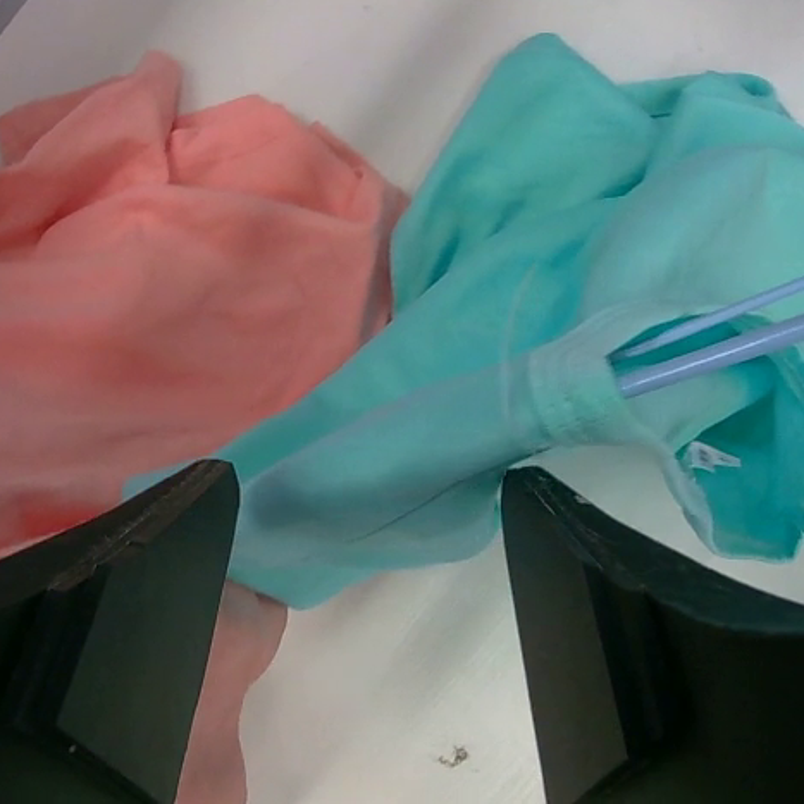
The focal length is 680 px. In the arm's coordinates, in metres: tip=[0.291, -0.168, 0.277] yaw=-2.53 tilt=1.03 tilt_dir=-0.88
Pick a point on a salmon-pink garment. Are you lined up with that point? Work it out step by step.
Salmon-pink garment: pixel (54, 340)
Spot straight below the gripper: (375, 479)
Error right in the picture ≈ -0.220 m
Error up in the picture ≈ 0.085 m
Picture right, in the arm's axes = (cos(yaw), sin(yaw)) = (cos(-2.53), sin(-2.53)) = (-0.819, -0.574)
Picture up, in the arm's axes = (-sin(yaw), cos(yaw)) = (0.574, -0.819)
Move = error right * picture right + error up * picture up = -0.220 * (-0.819, -0.574) + 0.085 * (0.574, -0.819) = (0.229, 0.057) m
Goal = tip + move = (0.291, -0.168) + (0.229, 0.057) = (0.520, -0.111) m
Length of the move = sqrt(0.229^2 + 0.057^2) = 0.236 m
Lined up (within 0.02 m)? 0.236 >= 0.02, so no
